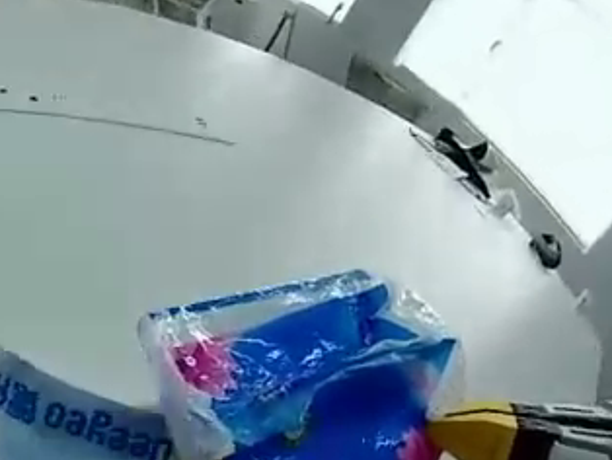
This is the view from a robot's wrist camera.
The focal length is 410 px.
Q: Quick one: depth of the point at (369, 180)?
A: 65.9 centimetres.
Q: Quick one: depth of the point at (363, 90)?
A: 238.9 centimetres.
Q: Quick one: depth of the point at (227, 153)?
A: 44.2 centimetres.
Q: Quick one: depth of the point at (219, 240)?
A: 31.5 centimetres.
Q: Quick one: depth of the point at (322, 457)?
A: 14.1 centimetres.
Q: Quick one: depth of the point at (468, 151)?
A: 157.3 centimetres.
